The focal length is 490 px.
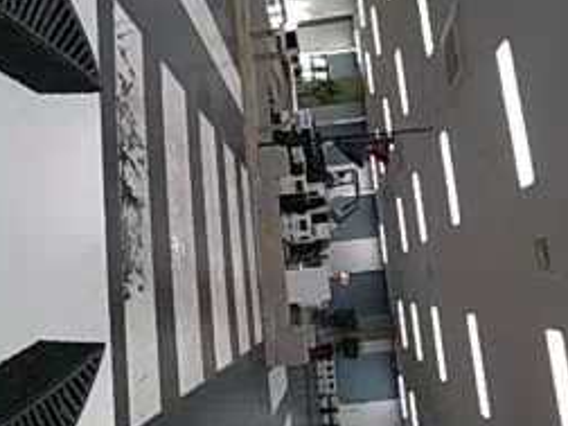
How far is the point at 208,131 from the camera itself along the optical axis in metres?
4.598

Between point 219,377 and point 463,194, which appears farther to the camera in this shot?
point 463,194

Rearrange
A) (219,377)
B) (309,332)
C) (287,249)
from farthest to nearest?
(287,249) > (309,332) > (219,377)

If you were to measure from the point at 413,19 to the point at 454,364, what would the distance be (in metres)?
5.283

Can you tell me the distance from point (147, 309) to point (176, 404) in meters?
0.701

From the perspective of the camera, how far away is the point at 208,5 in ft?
16.920

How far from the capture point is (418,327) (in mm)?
10115

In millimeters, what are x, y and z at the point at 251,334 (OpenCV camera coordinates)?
(-372, 1381, 5546)

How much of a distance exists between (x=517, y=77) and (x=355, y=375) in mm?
11352

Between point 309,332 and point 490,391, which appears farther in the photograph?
point 309,332

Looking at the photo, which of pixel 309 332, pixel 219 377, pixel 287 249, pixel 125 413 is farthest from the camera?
pixel 287 249

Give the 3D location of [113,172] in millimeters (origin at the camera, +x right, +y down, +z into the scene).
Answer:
(-837, -200, 2396)

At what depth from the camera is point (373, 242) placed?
552.63 inches

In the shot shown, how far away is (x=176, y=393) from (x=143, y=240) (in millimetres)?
988

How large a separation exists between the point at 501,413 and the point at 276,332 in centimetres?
293.8

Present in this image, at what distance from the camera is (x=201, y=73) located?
4.587 metres

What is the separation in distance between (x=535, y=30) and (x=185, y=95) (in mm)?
2708

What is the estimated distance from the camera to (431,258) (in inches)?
321.74

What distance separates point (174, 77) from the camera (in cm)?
365.9

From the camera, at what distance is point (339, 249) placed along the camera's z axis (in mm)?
14182

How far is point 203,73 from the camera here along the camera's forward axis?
183.41 inches

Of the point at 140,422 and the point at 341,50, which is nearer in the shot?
the point at 140,422

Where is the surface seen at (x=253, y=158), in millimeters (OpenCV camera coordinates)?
(-417, -739, 6691)
